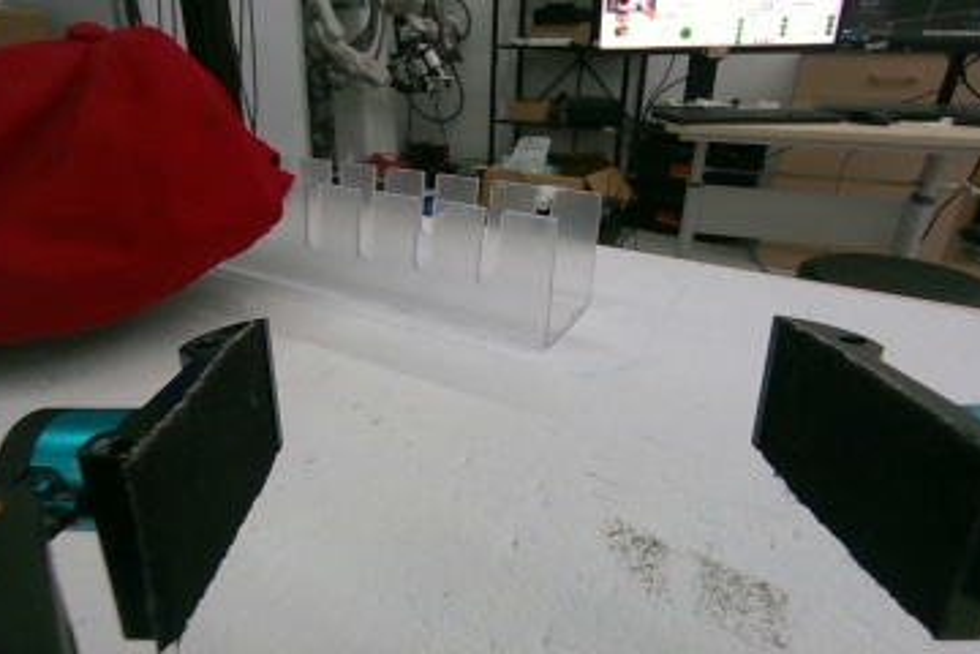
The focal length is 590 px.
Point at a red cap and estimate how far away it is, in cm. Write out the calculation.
Pixel: (80, 181)
Edges: (20, 47), (99, 322)
Apparent size = √((99 - 20)² + (322 - 47)²) = 286 px
Physical size ≈ 12.6 cm
Depth = focal length · physical size / apparent size = 590 · 12.6 / 286 = 26.0 cm
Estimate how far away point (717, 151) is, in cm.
240.8
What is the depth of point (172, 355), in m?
0.28
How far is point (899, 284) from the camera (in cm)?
102.5
